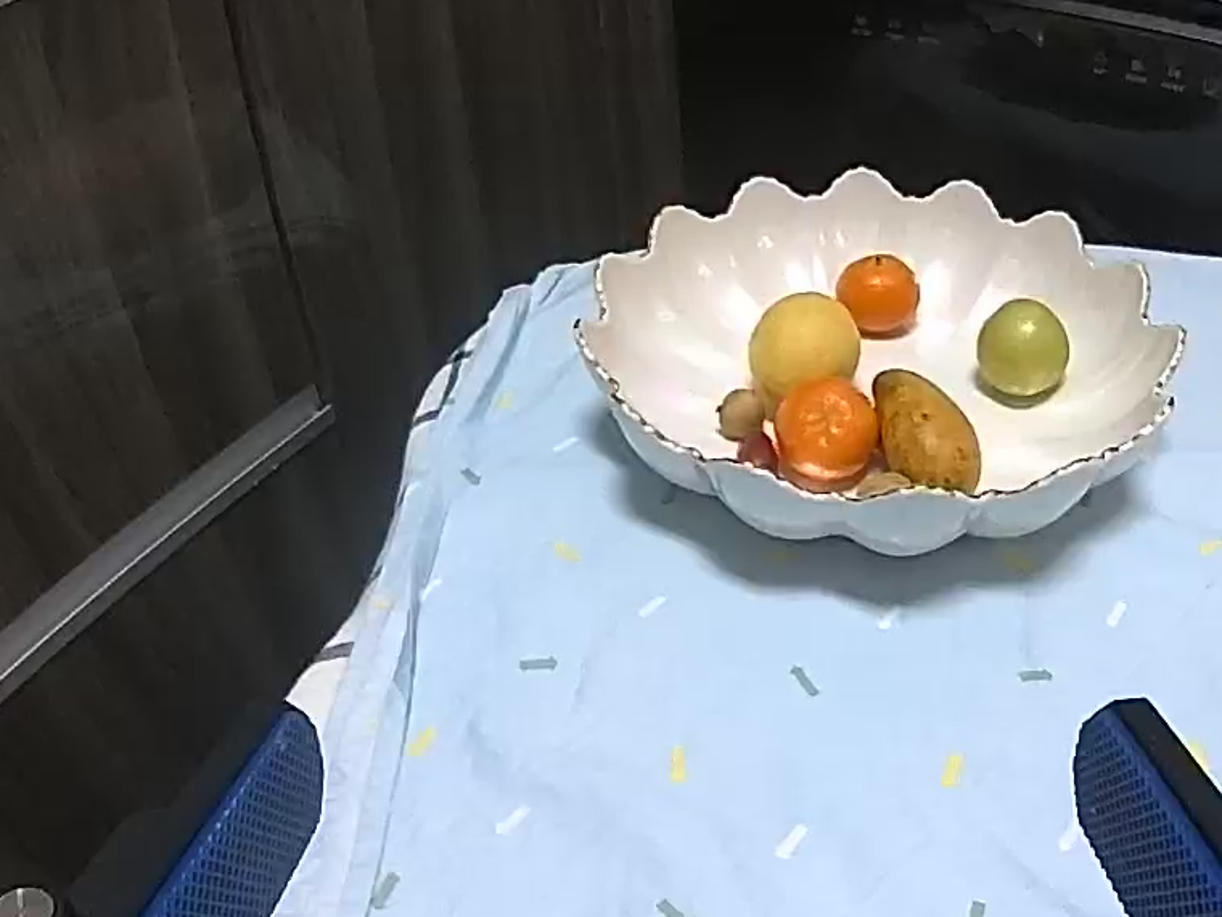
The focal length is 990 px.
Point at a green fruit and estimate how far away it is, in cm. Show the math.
Pixel: (1020, 348)
Opposite edges: (1024, 298), (1024, 407)
Size in pixels = 407 - 298 = 109 px
True size ≈ 5.4 cm
Distance = focal length × true size / size in pixels = 990 × 5.4 / 109 = 49.0 cm
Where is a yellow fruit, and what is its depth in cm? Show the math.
Pixel: (803, 343)
Opposite edges: (747, 370), (852, 320)
Size in pixels = √((852 - 747)² + (370 - 320)²) = 116 px
True size ≈ 5.5 cm
Distance = focal length × true size / size in pixels = 990 × 5.5 / 116 = 46.9 cm
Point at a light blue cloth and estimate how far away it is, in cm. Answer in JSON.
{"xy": [791, 871], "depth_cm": 29.6}
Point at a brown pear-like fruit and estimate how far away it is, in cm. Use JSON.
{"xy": [928, 431], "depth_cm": 40.5}
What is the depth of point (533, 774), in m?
0.330
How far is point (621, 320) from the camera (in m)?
0.479
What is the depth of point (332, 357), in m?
0.639
